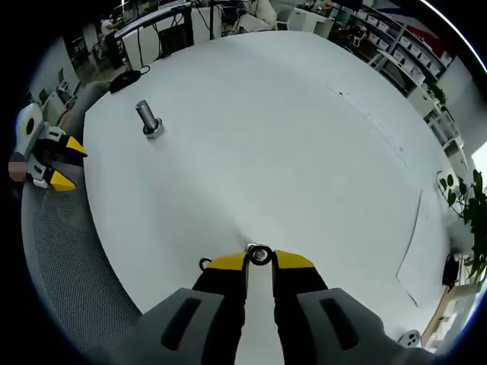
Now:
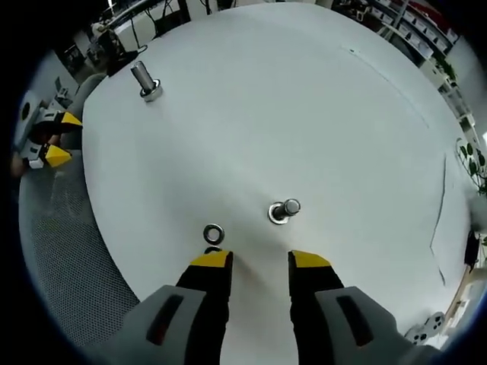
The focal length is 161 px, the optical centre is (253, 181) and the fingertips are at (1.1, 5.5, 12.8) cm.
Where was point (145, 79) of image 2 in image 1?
[149, 118]
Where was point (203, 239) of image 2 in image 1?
[198, 267]
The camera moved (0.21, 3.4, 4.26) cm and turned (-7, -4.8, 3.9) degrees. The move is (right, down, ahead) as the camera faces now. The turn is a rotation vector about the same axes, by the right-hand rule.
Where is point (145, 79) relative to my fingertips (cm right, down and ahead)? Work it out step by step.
Match in image 1: (149, 118)
Lens distortion: too large to triangulate
Depth ≈ 15.1 cm
Right of the camera ≈ -14.9 cm
Down from the camera ≈ -14.3 cm
Offset = (right, down, depth) − fingertips = (-14.9, -14.3, 15.1) − (1.1, 5.5, 12.8) = (-16.0, -19.8, 2.3) cm
Between the fingers? no
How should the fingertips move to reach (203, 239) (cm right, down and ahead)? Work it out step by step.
Match in image 1: (198, 267)
Lens distortion: too large to triangulate
Depth ≈ 13.8 cm
Right of the camera ≈ -4.6 cm
Down from the camera ≈ 5.3 cm
Offset = (right, down, depth) − fingertips = (-4.6, 5.3, 13.8) − (1.1, 5.5, 12.8) = (-5.7, -0.2, 1.0) cm
Between the fingers? no
